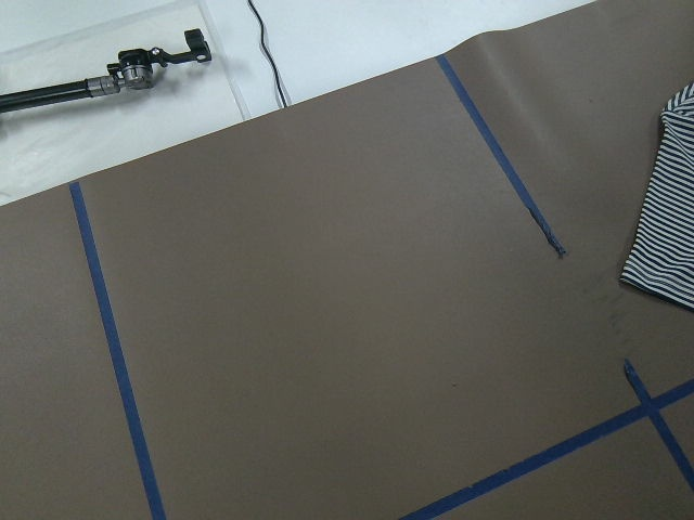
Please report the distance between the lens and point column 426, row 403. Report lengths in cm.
42.6 cm

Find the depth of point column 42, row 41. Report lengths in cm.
68.8 cm

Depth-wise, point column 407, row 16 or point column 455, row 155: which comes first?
Point column 455, row 155

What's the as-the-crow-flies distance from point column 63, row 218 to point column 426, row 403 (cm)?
38.3 cm

